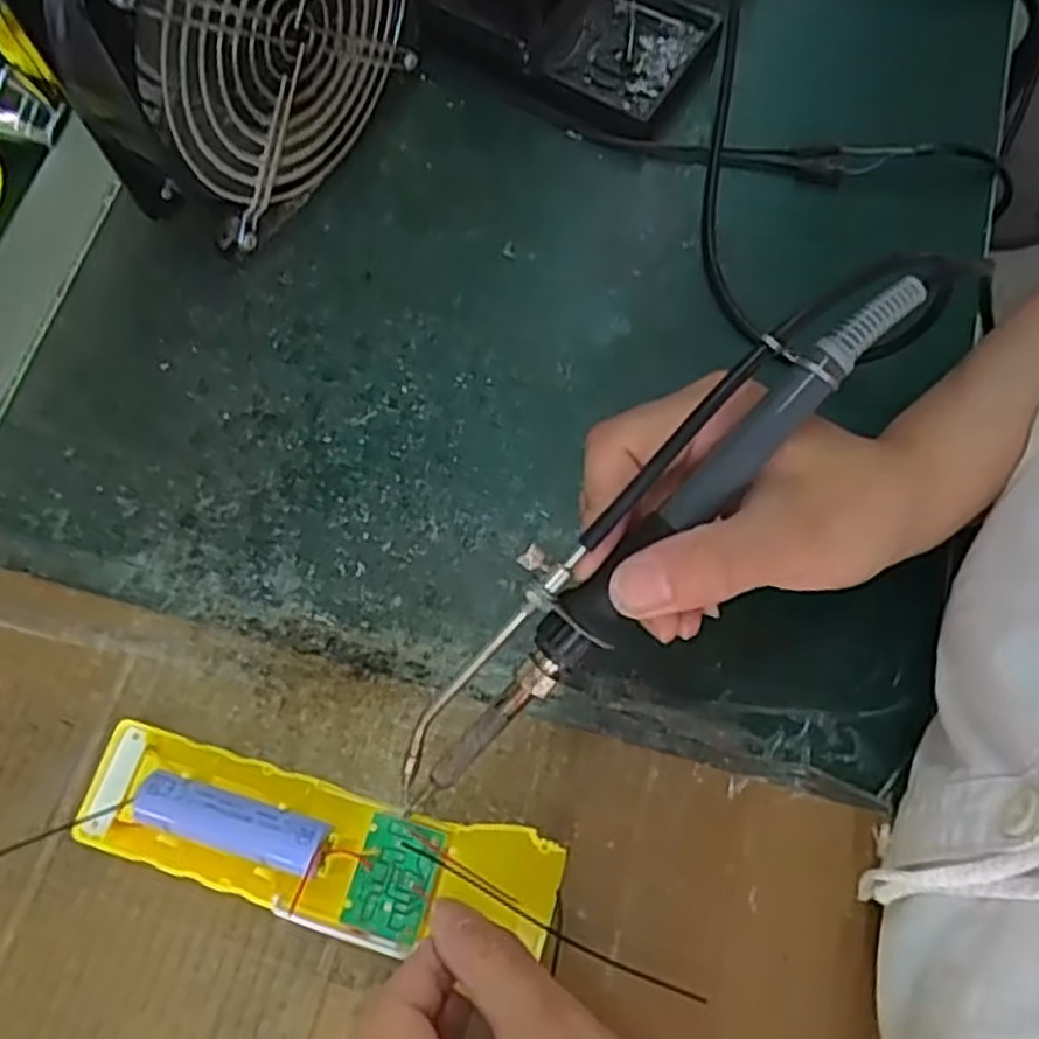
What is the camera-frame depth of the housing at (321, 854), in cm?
28.7
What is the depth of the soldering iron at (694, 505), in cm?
26.0
